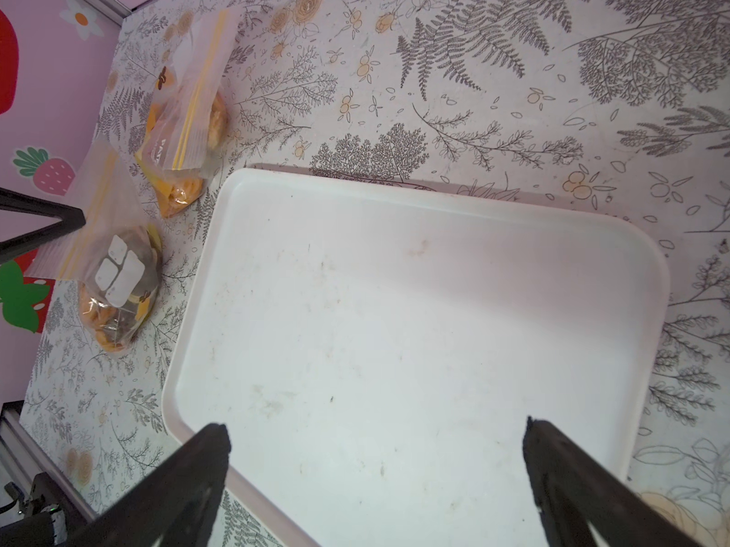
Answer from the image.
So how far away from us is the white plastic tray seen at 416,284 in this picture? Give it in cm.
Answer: 22.8
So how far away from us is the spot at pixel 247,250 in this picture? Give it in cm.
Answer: 32.3
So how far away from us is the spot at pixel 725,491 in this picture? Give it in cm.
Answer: 14.0
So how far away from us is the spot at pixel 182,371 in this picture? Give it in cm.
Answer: 34.8
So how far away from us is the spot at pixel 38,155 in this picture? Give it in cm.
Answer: 56.9
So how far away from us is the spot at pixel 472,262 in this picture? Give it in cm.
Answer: 21.0
